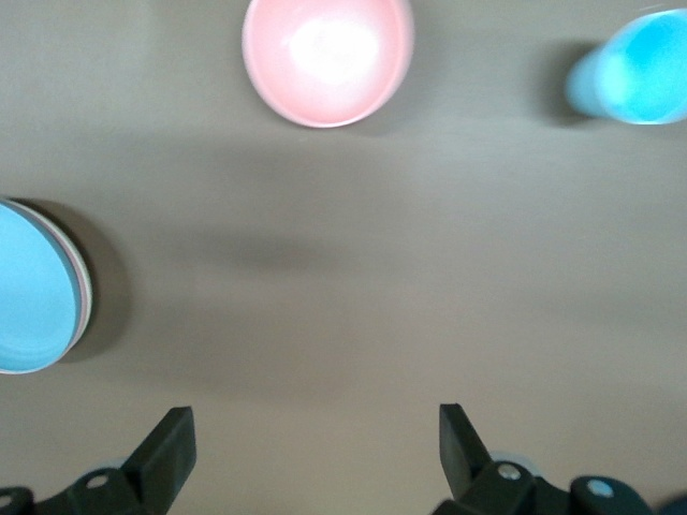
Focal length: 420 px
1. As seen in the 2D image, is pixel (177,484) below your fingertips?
yes
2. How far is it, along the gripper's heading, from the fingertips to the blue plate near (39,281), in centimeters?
around 29.1 cm
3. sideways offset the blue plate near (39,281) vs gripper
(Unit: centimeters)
left 32.2 cm
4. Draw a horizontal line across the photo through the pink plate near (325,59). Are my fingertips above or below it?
below
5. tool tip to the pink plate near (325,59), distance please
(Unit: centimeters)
around 32.5 cm
